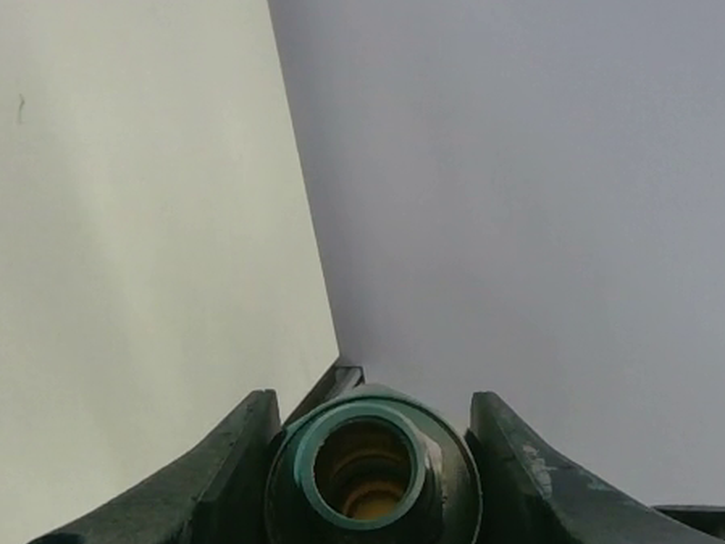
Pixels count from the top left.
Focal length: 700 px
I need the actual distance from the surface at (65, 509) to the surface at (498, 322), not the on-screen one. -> They're about 51.5cm apart.
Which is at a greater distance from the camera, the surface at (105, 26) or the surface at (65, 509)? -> The surface at (105, 26) is deeper.
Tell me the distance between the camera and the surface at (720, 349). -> 72.1cm, roughly.
